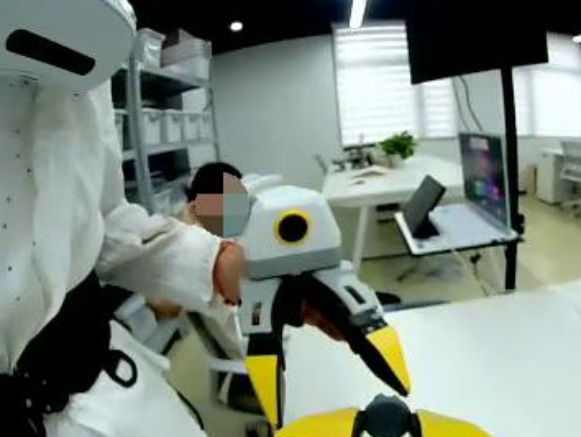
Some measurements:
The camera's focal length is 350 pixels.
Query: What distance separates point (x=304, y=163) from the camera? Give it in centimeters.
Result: 442.4 centimeters
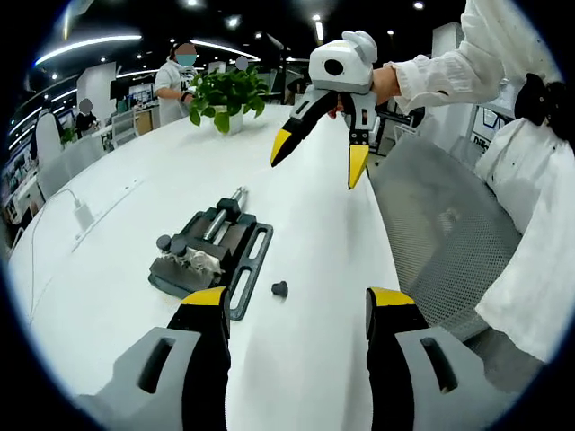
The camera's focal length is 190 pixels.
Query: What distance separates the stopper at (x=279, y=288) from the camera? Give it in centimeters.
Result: 19.6 centimeters
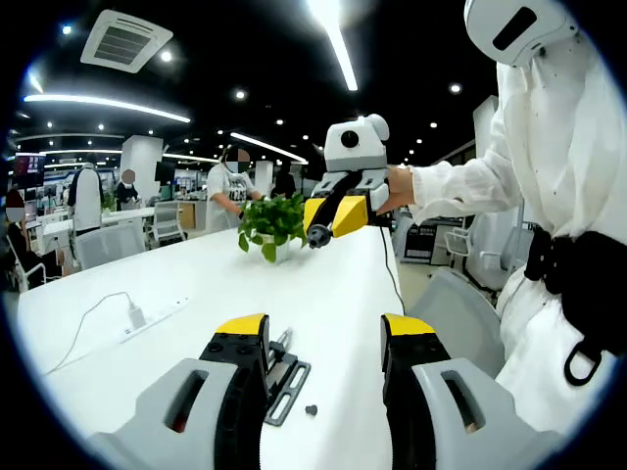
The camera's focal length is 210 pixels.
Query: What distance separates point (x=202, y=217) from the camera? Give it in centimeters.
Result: 440.2 centimeters
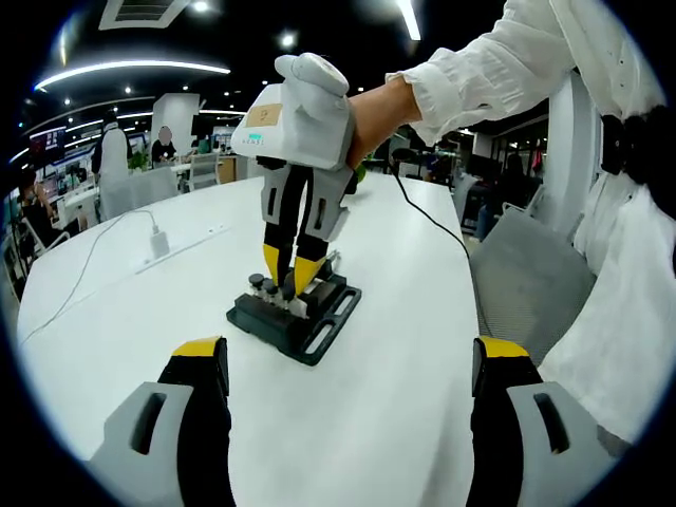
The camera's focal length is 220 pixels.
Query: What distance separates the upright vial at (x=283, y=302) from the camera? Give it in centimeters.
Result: 23.1 centimeters
